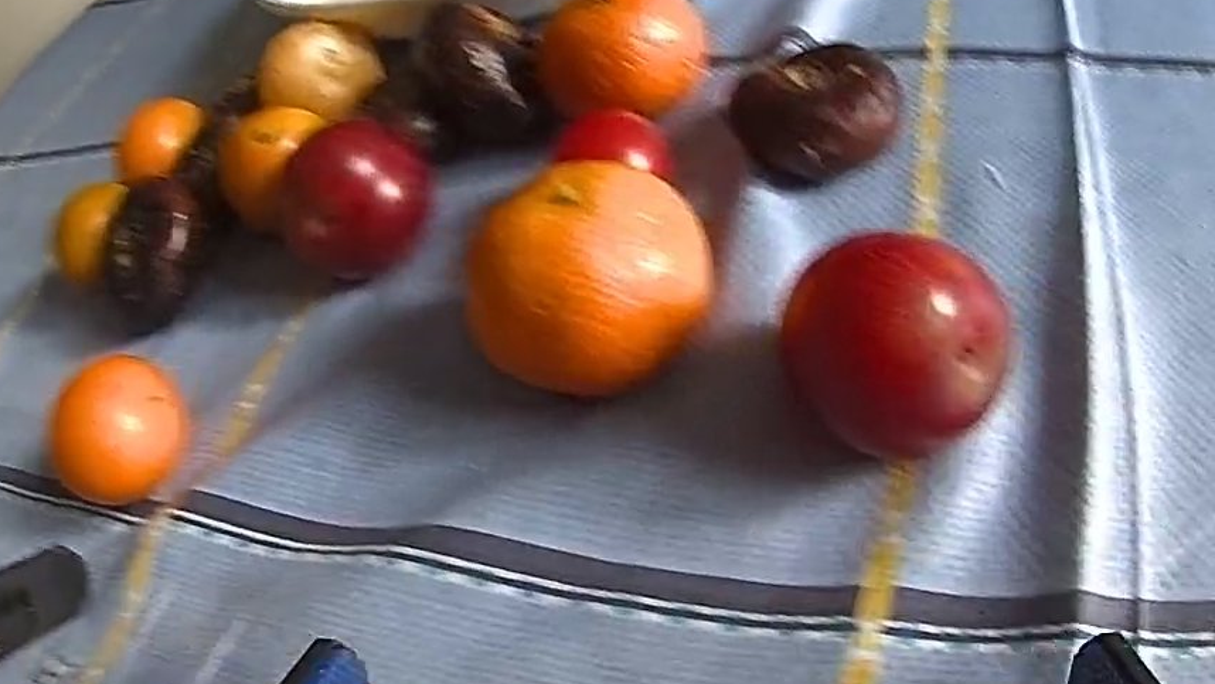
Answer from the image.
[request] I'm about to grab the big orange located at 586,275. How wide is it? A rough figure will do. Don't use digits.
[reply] forty-seven millimetres
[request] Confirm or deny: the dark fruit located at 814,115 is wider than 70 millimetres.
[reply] no
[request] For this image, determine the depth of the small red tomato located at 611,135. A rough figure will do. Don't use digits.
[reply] one hundred ninety millimetres
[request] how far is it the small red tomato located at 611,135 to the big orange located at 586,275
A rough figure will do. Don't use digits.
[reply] fifty-five millimetres
